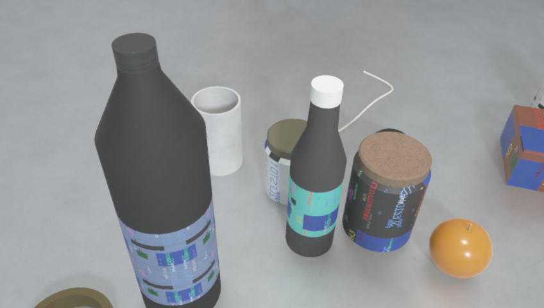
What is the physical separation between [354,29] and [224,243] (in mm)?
631

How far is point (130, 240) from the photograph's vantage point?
1.353ft

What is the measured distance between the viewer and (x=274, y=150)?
0.57 meters

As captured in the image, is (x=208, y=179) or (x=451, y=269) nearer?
(x=208, y=179)

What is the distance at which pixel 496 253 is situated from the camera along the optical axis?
574 millimetres

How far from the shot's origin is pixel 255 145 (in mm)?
716

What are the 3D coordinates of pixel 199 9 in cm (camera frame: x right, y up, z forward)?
(-16.9, 33.4, 106.9)

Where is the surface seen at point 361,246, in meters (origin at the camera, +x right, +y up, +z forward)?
(0.110, -0.114, 0.569)

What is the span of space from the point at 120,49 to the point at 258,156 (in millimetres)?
400

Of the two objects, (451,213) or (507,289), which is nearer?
(507,289)

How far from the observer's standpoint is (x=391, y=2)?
3.676ft

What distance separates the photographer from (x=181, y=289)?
0.45 m

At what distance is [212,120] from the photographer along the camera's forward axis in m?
0.60

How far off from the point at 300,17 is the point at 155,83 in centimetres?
78.0

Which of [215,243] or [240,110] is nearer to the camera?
[215,243]

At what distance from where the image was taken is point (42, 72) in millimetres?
858
